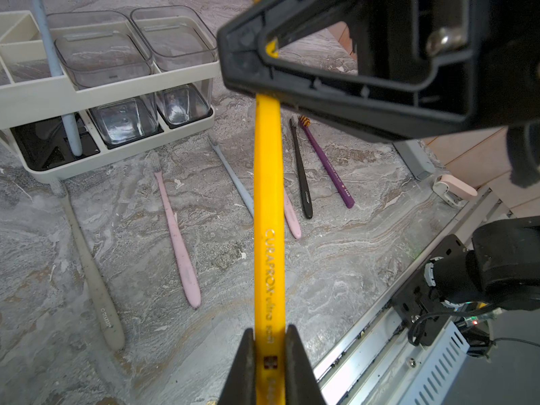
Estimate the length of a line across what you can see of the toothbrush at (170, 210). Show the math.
Physical size ~ 19.9 cm
Edges: (154, 151), (196, 308)
Size in the image = sqrt((196 - 154)**2 + (308 - 151)**2) = 163 px
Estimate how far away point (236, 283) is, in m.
0.269
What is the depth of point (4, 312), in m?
0.202
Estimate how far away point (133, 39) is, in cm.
23.3
